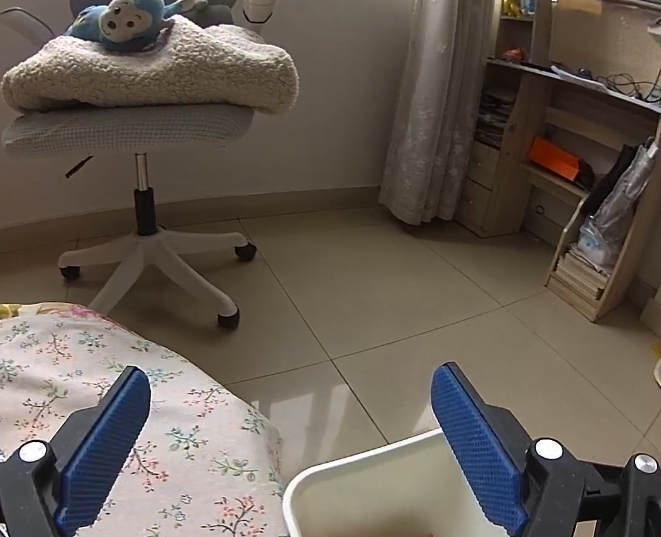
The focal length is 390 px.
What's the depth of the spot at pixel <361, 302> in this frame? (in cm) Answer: 103.2 centimeters
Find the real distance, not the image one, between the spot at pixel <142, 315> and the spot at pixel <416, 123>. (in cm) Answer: 104.5 centimeters
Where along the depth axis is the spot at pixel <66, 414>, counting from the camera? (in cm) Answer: 32.1 centimeters
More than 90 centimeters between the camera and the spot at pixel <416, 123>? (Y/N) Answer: Y
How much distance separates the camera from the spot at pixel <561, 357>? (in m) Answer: 0.912 meters
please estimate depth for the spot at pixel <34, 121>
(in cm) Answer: 48.2 centimeters
